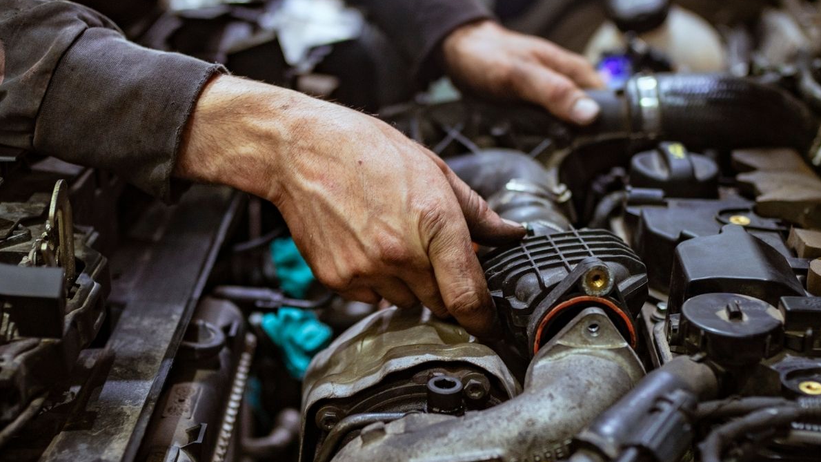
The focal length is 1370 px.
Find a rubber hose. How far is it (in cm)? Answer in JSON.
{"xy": [704, 112], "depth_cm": 92.4}
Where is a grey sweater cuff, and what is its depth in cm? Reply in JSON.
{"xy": [121, 108], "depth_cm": 74.8}
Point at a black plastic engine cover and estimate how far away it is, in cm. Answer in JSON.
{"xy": [731, 268], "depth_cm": 71.2}
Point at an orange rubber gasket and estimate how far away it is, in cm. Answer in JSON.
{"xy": [586, 302], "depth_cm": 70.9}
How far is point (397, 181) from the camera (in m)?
0.742
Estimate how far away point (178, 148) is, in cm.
75.5
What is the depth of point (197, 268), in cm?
85.5
